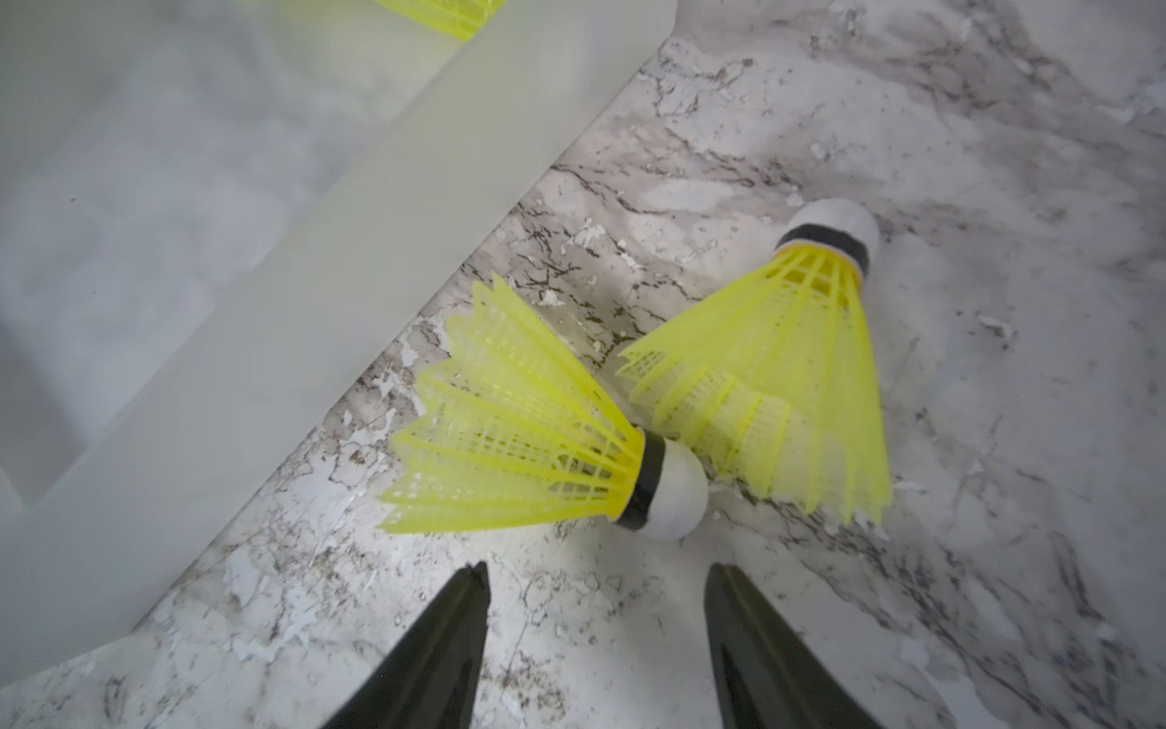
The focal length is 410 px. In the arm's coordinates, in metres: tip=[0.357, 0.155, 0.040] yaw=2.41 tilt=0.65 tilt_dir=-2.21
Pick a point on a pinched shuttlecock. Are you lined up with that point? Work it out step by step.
Pinched shuttlecock: pixel (808, 449)
Spot straight below the gripper: (595, 558)
Error right in the image ≈ 0.065 m
Error up in the image ≈ 0.031 m
Image right, in the arm's axes = (cos(yaw), sin(yaw)) = (cos(2.41), sin(2.41)) = (-0.744, 0.668)
Image up, in the arm's axes = (-sin(yaw), cos(yaw)) = (-0.668, -0.744)
Move = error right × image right + error up × image up = 0.065 × (-0.744, 0.668) + 0.031 × (-0.668, -0.744) = (-0.069, 0.020) m
Target = tip + move = (0.357, 0.155) + (-0.069, 0.020) = (0.288, 0.175) m
Distance to move = √((-0.069)² + 0.020²) = 0.072 m
Lined up (within 0.02 m)? 0.072 ≥ 0.02, so no
